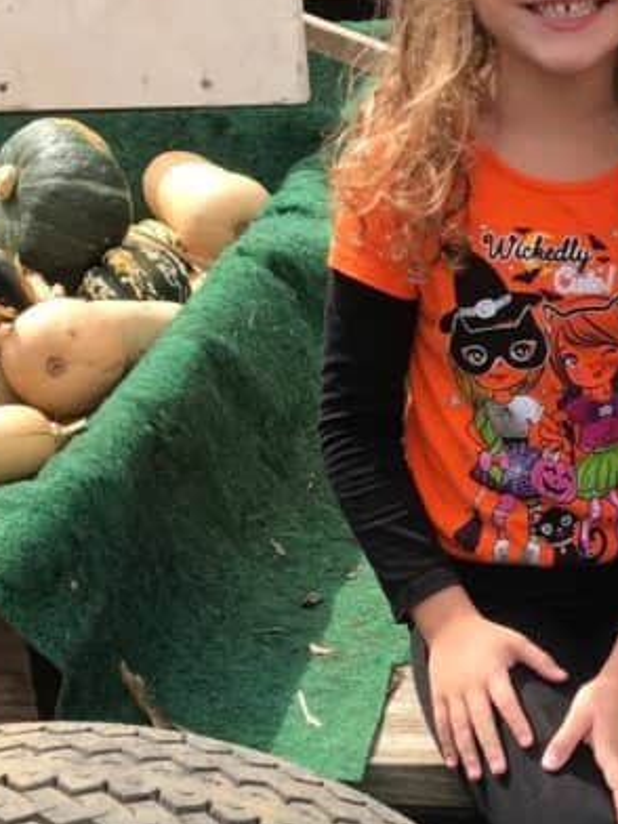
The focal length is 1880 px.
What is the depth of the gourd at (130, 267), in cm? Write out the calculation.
Edges: (81, 282), (196, 281)
Actual size ≈ 18.1 cm
Apparent size = √((196 − 81)² + (282 − 281)²) = 115 px
Distance = focal length × actual size ÷ apparent size = 1880 × 18.1 ÷ 115 = 295.9 cm
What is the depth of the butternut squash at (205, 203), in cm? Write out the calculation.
Edges: (154, 159), (235, 241)
Actual size ≈ 20.3 cm
Apparent size = √((235 − 154)² + (241 − 159)²) = 115 px
Distance = focal length × actual size ÷ apparent size = 1880 × 20.3 ÷ 115 = 331.9 cm
